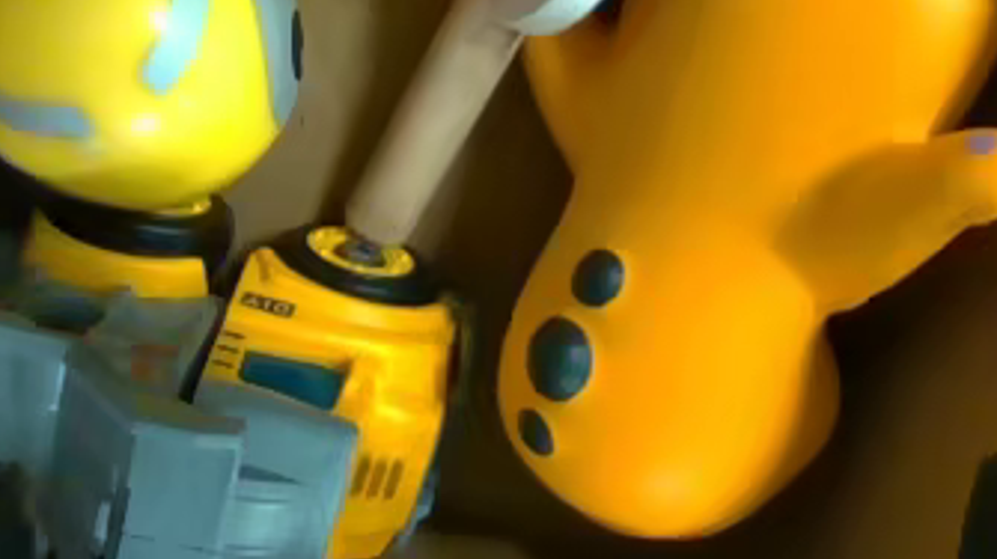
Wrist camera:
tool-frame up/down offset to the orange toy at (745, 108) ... up by 14 mm
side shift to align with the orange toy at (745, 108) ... right by 37 mm
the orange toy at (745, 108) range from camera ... 152 mm
